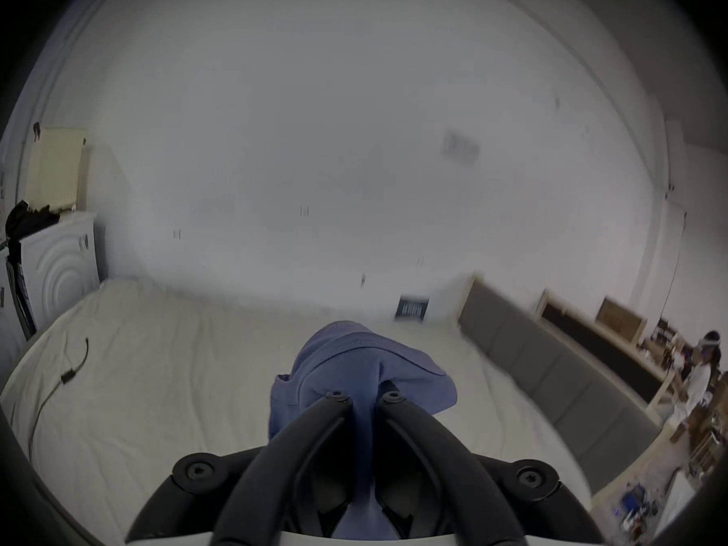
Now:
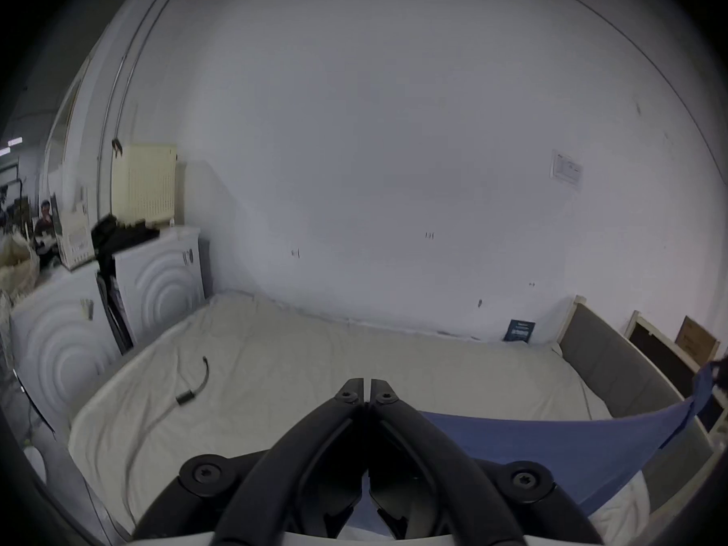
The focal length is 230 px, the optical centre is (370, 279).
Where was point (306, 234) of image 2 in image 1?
[186, 213]
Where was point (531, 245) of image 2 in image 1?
[416, 218]
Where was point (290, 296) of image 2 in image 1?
[174, 279]
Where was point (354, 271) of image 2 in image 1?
[230, 249]
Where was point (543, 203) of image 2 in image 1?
[429, 176]
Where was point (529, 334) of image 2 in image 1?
[423, 311]
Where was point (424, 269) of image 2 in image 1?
[299, 244]
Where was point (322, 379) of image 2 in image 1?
[183, 355]
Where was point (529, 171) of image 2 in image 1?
[414, 143]
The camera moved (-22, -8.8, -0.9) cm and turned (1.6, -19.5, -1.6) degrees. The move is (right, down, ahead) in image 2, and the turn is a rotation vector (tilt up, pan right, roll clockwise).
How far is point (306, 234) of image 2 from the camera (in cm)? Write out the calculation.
Match in image 1: (186, 213)
Lens distortion: too large to triangulate
Estimated depth ≈ 109.9 cm
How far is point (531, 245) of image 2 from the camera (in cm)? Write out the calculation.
Match in image 1: (416, 218)
Lens distortion: too large to triangulate
Estimated depth ≈ 96.0 cm
